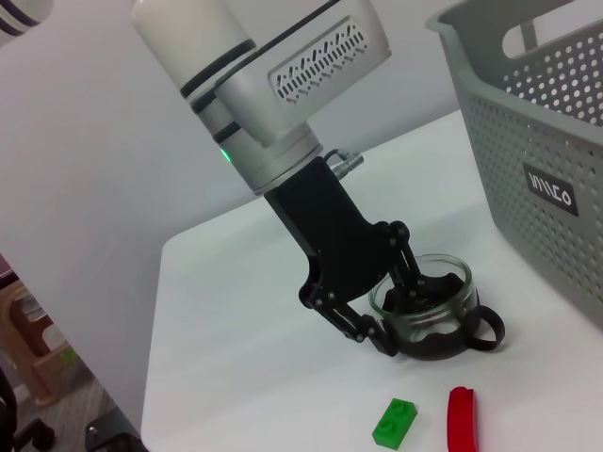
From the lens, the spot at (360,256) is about thirty-nine centimetres away.
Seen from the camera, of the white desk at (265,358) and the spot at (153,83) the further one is the spot at (153,83).
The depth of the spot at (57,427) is one hundred ninety centimetres.
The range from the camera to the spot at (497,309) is forty-three centimetres.
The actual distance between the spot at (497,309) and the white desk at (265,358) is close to nineteen centimetres.
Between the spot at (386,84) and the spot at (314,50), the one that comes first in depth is the spot at (314,50).
